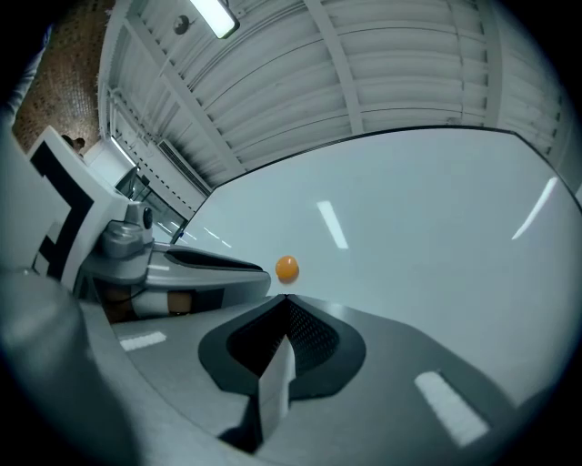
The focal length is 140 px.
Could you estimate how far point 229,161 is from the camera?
5.753 ft

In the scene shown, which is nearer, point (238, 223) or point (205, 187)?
point (238, 223)

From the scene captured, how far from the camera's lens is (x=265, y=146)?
5.190 ft

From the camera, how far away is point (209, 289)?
2.98 inches

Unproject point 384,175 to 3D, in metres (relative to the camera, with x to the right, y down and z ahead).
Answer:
(0.152, -0.085, 0.185)

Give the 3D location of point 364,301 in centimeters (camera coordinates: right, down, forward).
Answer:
(7.0, 6.8, 11.0)

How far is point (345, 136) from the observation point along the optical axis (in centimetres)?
121.0

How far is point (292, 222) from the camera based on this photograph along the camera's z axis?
218mm

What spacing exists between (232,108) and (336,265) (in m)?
1.93

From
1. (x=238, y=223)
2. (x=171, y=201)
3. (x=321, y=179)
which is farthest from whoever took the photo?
(x=171, y=201)

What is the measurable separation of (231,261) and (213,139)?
202.6 cm

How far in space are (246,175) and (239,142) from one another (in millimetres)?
1544

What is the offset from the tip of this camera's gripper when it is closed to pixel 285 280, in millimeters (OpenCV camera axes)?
(3, 11, 56)

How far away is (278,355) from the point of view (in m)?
0.11

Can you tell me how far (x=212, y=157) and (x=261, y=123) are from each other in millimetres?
1102

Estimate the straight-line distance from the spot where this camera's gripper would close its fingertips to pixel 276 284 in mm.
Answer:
61

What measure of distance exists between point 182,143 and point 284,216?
2783 millimetres

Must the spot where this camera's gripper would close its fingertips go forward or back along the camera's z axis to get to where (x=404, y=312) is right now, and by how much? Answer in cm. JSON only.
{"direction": "back", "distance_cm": 2.0}

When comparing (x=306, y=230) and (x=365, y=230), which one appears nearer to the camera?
(x=365, y=230)

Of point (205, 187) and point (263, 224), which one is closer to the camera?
point (263, 224)

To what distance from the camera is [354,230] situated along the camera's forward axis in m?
0.16

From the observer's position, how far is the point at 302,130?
1.29 meters

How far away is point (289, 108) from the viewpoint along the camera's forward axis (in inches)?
44.57

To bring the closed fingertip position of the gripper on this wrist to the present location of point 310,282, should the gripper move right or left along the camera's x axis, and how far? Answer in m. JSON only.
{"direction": "right", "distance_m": 0.032}

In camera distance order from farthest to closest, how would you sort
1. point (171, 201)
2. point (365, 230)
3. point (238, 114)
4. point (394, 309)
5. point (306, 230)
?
1. point (171, 201)
2. point (238, 114)
3. point (306, 230)
4. point (365, 230)
5. point (394, 309)

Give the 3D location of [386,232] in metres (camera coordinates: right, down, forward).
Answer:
(0.111, 0.004, 0.137)

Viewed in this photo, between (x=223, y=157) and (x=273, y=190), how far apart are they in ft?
6.01
